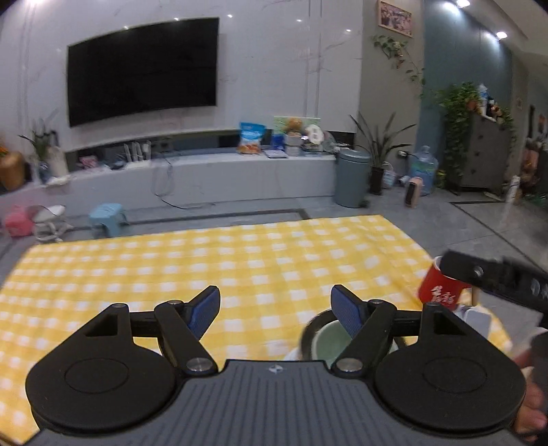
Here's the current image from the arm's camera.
[request] Which is closest to the camera between the blue stool seen at (x=106, y=219) and the grey bin seen at (x=351, y=178)?
Options: the blue stool | the grey bin
[reply] the blue stool
[request] whether the pale green bowl seen at (x=330, y=340) is farther from the viewer than the yellow checked tablecloth seen at (x=239, y=267)
Options: Yes | No
[reply] No
[request] Between the yellow checked tablecloth seen at (x=239, y=267) and the blue stool seen at (x=106, y=219), how far is it?
Options: 1.96 metres | 3.11 metres | 4.93 metres | 1.23 metres
[reply] 1.23 metres
[request] How much distance separates the camera from point (x=301, y=150)?
Options: 1.96 metres | 1.21 metres | 0.75 metres
[reply] 1.96 metres
